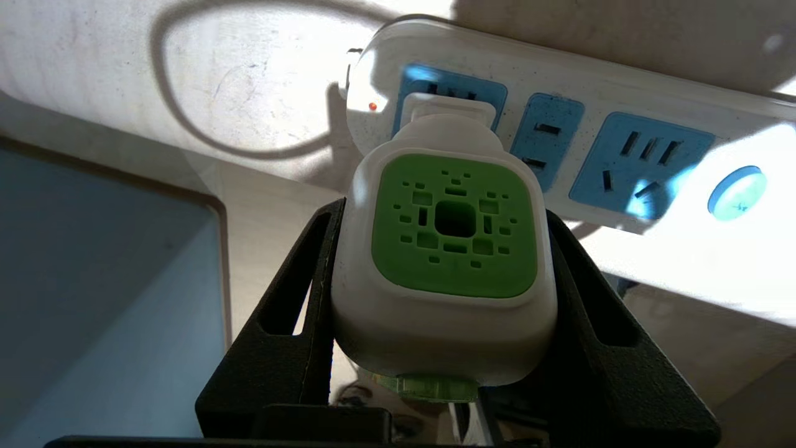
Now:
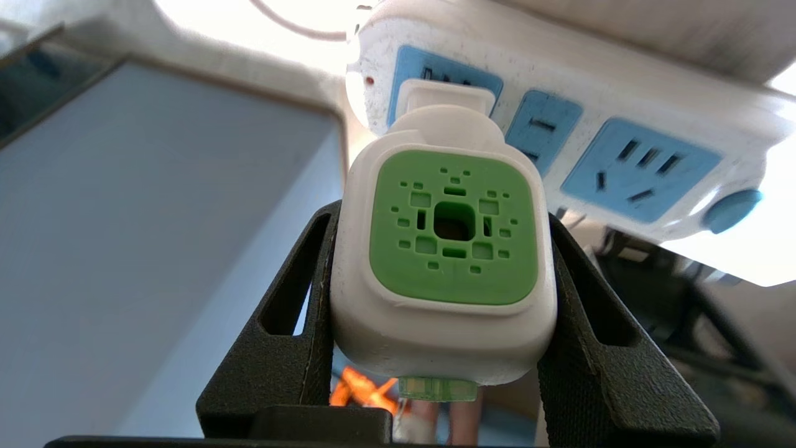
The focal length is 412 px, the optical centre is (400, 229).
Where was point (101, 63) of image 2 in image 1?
out of view
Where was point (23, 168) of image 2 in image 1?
out of view
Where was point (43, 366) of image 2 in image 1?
out of view
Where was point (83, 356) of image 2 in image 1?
out of view
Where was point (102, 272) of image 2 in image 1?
out of view
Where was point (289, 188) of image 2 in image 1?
[154, 279]
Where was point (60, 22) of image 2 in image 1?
out of view
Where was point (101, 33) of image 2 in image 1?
out of view
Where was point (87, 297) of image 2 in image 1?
out of view
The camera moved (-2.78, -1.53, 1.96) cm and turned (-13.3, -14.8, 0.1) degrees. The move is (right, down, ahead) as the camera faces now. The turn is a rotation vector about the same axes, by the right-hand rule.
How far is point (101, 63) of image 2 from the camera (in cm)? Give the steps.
In image 1: out of view, so can't triangulate
Depth by eye ≈ 141.9 cm
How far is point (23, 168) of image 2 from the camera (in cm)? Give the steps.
In image 1: out of view, so can't triangulate
Depth by eye ≈ 109.3 cm
